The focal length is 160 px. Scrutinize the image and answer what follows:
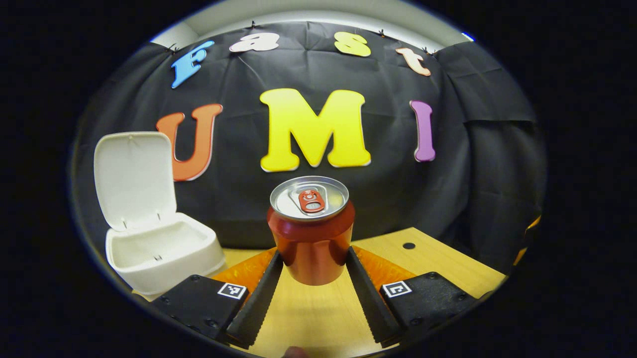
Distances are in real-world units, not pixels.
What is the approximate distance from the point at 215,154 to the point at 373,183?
532 millimetres

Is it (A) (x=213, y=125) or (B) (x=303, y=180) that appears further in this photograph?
(A) (x=213, y=125)

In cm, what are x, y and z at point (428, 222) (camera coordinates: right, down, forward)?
(53.2, 21.2, 61.0)

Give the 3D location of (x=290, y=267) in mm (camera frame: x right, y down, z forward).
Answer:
(-24, 81, 118)

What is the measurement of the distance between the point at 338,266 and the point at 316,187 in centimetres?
8.0

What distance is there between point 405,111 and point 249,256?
2.840 feet

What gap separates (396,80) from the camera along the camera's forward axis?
0.480 m

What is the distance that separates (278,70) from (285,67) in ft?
0.094

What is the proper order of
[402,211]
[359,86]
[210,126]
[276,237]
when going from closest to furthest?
[276,237]
[210,126]
[359,86]
[402,211]

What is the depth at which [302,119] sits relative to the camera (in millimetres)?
456

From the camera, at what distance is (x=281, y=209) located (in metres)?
0.094

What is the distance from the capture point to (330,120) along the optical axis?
0.468 meters

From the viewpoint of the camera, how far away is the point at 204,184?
17.06 inches

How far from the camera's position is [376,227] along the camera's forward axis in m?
0.573

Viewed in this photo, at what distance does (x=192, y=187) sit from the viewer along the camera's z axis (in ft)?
1.393

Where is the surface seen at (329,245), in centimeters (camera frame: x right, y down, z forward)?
(0.8, 4.5, 9.5)

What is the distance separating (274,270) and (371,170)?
0.470 metres

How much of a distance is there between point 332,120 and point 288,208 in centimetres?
45.2

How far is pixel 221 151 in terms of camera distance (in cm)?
43.1

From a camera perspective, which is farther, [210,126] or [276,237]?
[210,126]

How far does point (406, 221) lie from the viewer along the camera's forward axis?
1.947 feet

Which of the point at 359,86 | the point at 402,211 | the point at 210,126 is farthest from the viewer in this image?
the point at 402,211

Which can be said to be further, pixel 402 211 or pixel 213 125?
pixel 402 211
